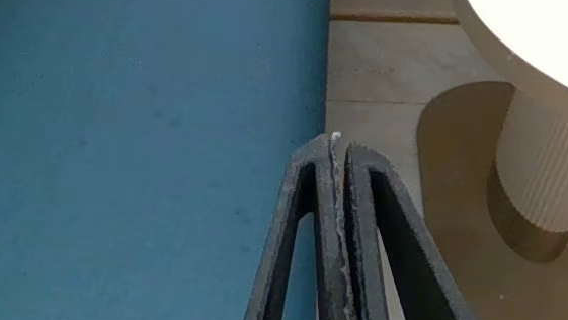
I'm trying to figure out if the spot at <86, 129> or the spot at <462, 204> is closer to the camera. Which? spot at <86, 129>
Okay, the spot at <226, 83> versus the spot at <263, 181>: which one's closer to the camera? spot at <263, 181>
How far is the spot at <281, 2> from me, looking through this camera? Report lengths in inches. 37.8
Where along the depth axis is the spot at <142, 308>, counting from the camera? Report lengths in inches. 24.0
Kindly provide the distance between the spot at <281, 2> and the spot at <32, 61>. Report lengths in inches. 13.9
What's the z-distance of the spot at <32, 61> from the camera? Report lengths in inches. 34.6
